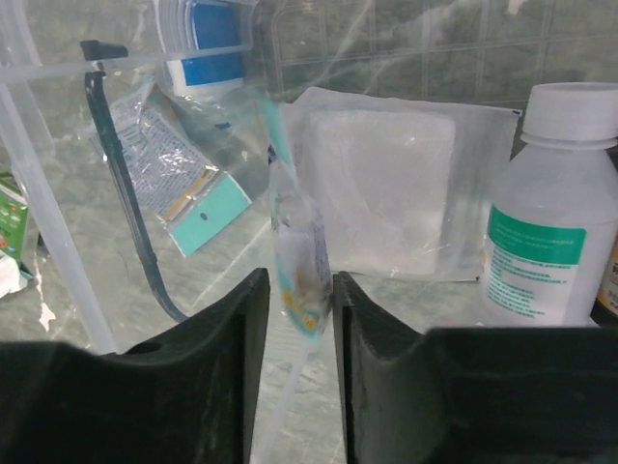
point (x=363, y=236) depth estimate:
7.8 inches
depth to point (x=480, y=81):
6.2 inches
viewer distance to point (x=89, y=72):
8.4 inches
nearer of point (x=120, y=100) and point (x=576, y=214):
point (x=576, y=214)
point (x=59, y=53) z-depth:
8.4 inches
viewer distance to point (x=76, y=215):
10.6 inches
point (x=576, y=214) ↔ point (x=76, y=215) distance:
11.7 inches
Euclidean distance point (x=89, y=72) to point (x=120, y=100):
0.9 inches
